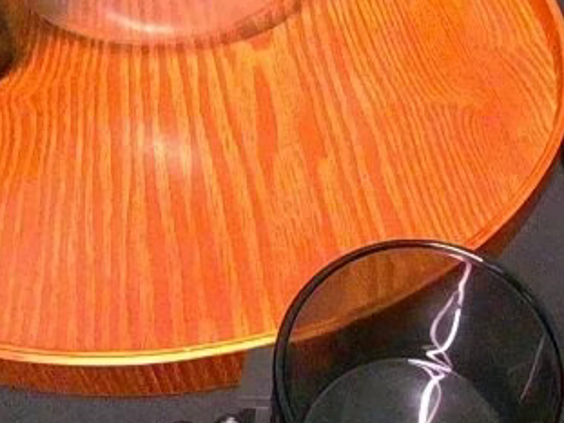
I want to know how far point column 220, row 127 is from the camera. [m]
0.286m from the camera.
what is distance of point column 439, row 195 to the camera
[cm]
Roughly 25.7cm from the viewpoint.
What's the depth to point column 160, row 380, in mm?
Roughly 212mm from the viewpoint.
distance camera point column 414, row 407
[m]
0.194m, roughly.
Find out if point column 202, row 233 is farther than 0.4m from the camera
no
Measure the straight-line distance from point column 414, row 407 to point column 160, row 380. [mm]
It's about 72mm.
